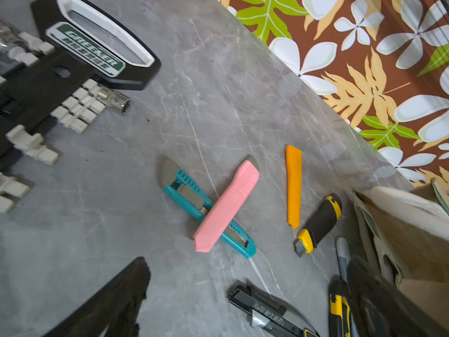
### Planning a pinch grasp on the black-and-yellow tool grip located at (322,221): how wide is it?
Something like 0.040 m.

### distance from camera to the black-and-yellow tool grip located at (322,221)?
Depth: 0.354 m.

